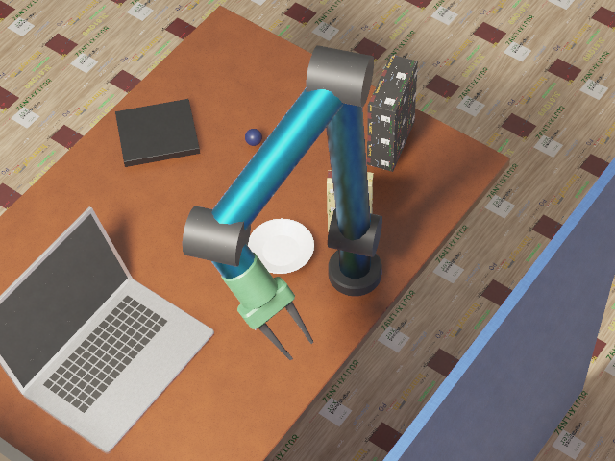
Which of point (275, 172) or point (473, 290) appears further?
point (473, 290)

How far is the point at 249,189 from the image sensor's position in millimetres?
2320

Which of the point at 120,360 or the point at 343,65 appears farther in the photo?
the point at 120,360

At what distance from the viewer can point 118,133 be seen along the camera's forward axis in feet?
10.546

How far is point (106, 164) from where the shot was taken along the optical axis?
3162mm

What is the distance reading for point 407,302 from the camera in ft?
12.638

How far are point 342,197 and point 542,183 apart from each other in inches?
61.48

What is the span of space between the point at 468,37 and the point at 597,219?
1.761m

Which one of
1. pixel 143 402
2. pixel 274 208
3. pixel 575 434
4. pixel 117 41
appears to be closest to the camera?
pixel 143 402

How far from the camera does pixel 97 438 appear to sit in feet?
9.027

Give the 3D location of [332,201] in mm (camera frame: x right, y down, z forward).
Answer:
(53, -62, 2933)

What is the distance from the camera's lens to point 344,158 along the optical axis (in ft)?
8.197

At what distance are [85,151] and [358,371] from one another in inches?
39.79

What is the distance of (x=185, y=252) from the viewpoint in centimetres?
235.5

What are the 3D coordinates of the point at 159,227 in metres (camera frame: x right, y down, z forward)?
(-0.323, -0.007, 3.057)

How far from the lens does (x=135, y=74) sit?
4362 millimetres

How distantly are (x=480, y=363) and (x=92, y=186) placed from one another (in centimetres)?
105.6
